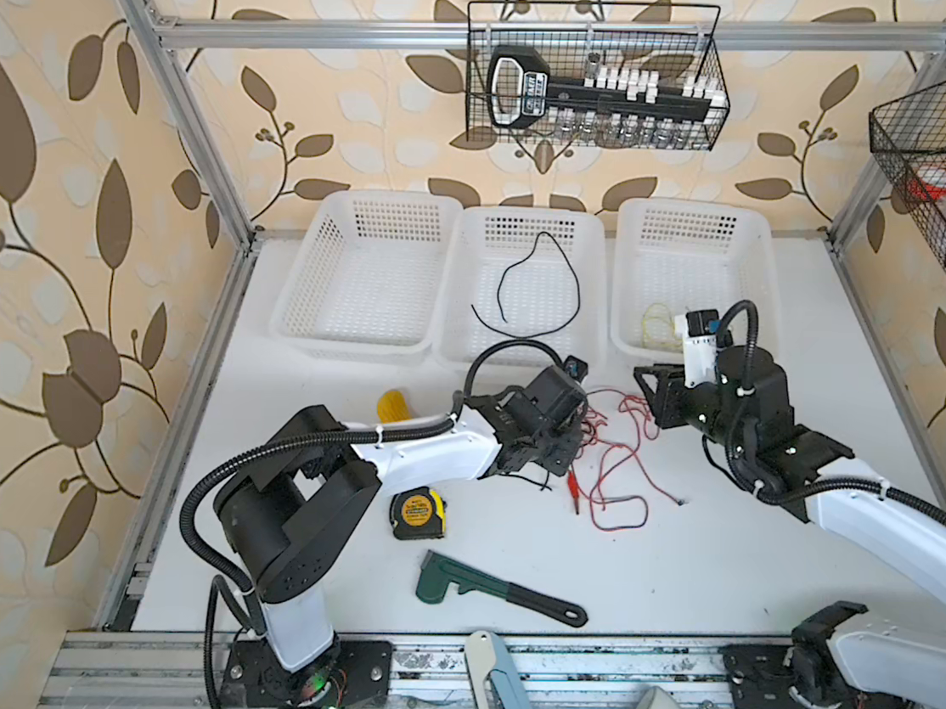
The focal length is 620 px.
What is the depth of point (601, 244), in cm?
108.0
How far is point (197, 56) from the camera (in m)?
0.985
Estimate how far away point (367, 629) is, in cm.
79.3
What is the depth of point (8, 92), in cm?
70.0
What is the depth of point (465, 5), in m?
0.876
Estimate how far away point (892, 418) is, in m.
0.982
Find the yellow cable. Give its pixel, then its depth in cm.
(643, 317), 108.0 cm
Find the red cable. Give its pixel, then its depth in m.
(633, 449), 0.938 m
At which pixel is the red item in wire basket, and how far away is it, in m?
(929, 182), 0.820 m
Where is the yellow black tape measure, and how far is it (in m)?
(416, 512), 0.854 m
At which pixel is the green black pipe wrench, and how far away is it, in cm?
(436, 572), 81.9 cm
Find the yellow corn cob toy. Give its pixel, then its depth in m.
(391, 405), 0.947 m
